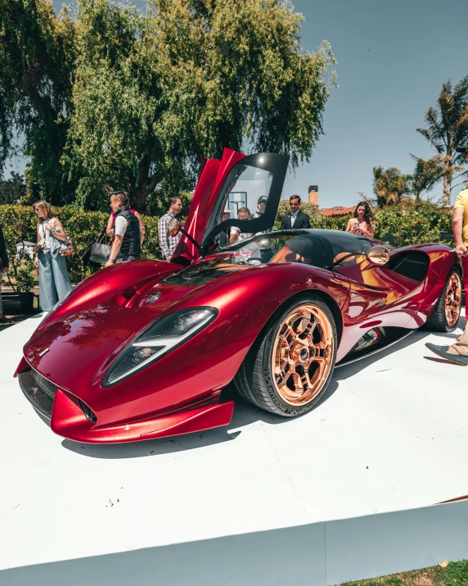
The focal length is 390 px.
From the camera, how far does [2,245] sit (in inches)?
191

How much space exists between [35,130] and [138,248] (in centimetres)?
1085

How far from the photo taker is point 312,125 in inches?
511

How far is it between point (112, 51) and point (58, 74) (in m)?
2.50

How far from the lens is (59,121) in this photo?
40.4 feet

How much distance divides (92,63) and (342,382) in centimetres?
1251

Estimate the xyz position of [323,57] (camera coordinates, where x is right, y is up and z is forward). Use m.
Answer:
(2.92, 7.66, 12.81)

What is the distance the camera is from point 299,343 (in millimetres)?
2139

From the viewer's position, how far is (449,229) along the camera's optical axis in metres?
7.98

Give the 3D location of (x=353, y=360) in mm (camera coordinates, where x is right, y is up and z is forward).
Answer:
(789, -445, 2604)

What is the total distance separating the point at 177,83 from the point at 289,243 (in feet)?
36.1

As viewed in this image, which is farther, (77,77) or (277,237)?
(77,77)

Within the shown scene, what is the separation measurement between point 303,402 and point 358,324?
0.66 meters

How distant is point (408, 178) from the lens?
1178 inches

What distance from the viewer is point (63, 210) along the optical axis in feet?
28.7

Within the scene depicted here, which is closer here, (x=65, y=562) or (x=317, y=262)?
(x=65, y=562)

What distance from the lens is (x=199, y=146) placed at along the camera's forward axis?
12297 millimetres

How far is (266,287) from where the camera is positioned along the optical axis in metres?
1.96

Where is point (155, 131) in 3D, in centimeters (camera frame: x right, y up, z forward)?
(-231, 472, 1151)

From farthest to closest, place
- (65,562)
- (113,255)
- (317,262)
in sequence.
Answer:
(113,255) → (317,262) → (65,562)

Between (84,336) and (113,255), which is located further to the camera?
(113,255)

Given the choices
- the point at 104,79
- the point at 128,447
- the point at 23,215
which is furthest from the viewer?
the point at 104,79

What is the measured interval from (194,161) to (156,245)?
15.5ft
